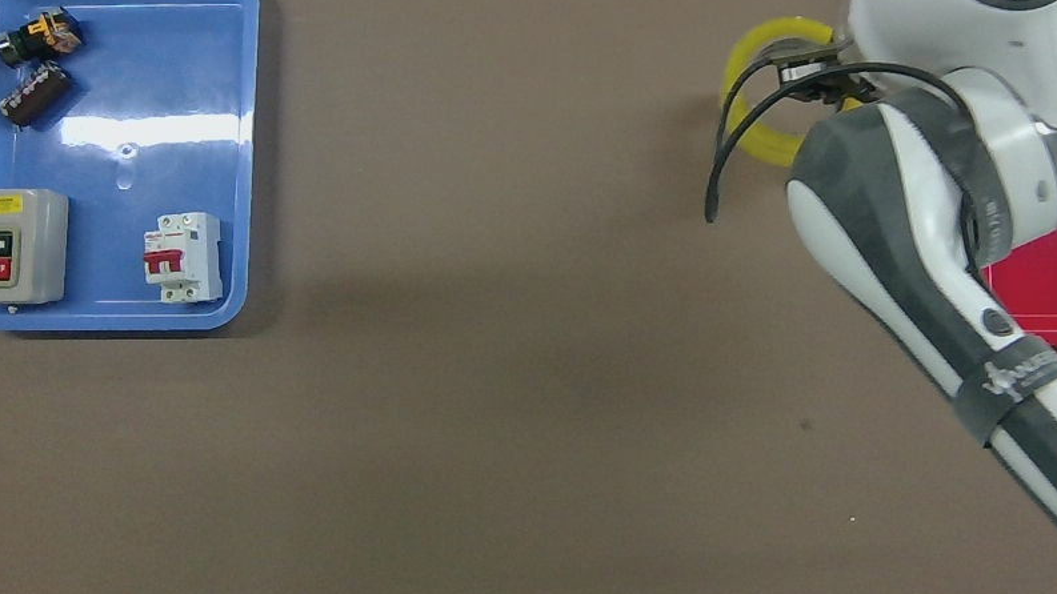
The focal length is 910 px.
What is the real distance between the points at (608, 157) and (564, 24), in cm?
13.8
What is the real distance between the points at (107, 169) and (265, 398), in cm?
26.0
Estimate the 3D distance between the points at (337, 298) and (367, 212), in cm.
8.4
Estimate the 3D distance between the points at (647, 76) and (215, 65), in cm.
41.0
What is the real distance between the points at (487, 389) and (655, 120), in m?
0.30
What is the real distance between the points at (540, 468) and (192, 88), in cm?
48.4
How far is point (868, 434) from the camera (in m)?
0.84
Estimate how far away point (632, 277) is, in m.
0.85
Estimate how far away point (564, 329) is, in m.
0.84
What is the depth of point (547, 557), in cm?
81.8
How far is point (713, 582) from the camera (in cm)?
81.8
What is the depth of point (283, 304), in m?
0.85
